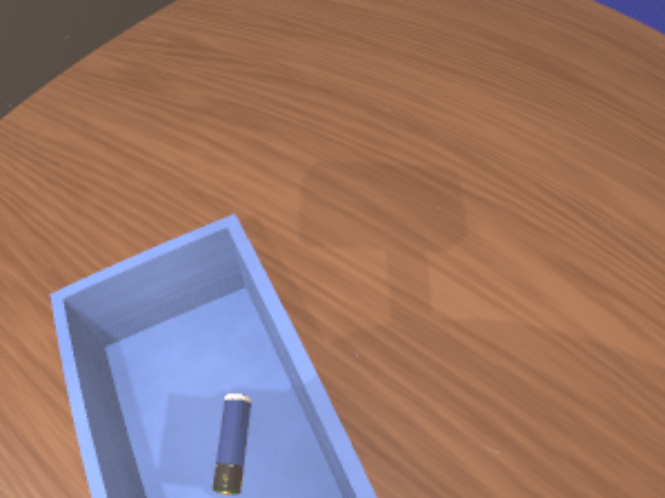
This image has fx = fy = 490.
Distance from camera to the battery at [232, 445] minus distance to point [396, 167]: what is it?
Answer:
Estimated -140 millimeters.
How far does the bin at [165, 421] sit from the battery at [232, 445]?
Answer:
It's about 47 millimeters.
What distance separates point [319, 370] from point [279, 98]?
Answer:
~254 millimeters
